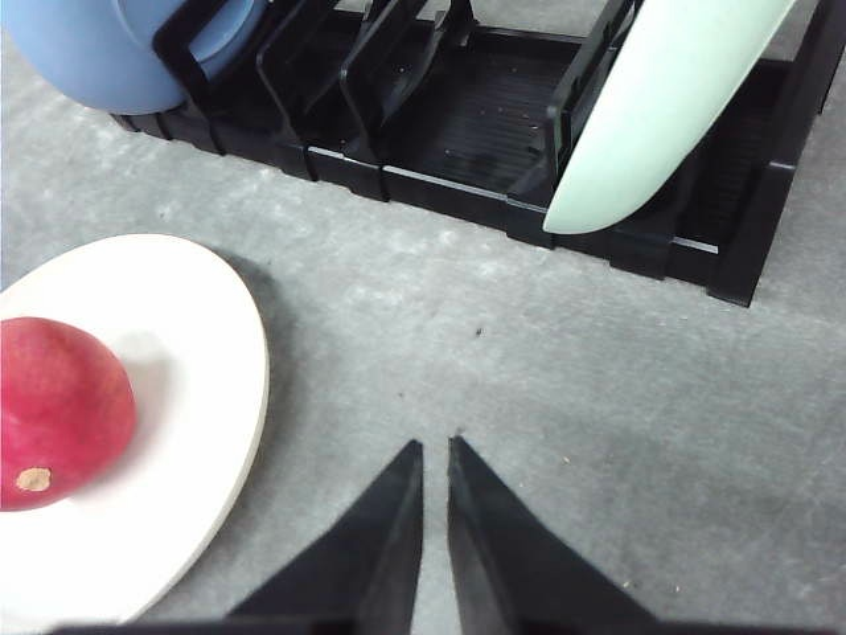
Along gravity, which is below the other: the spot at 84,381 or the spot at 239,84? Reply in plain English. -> The spot at 239,84 is lower.
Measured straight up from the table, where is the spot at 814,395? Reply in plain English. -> Its height is 0 mm.
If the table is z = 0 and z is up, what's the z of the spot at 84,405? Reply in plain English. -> Its height is 48 mm.
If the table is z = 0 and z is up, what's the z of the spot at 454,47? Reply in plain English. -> It's 16 mm up.
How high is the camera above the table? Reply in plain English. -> The camera is at 226 mm.
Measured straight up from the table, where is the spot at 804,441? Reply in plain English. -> Its height is 0 mm.
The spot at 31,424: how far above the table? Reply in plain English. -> Its height is 64 mm.
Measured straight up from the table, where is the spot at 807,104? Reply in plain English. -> It's 76 mm up.
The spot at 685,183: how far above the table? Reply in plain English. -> Its height is 54 mm.
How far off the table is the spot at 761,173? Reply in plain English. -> It's 71 mm up.
